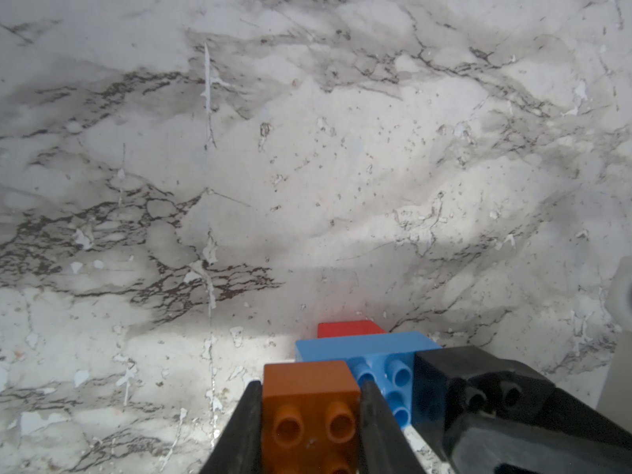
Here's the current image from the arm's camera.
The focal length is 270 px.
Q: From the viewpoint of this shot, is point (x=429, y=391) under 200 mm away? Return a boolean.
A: true
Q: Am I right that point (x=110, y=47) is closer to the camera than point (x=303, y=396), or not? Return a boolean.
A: false
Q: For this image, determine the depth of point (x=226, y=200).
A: about 133 mm
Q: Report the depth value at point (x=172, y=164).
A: about 126 mm
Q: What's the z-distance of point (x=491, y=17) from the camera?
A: about 171 mm
